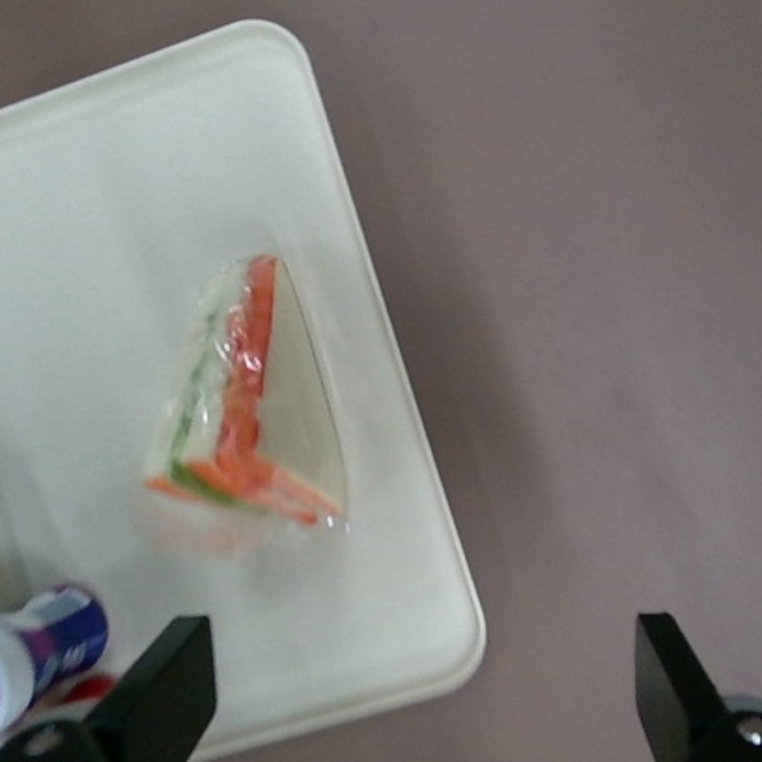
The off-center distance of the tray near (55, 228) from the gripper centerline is twenty-three centimetres to the left.
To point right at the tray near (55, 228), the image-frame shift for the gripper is up.
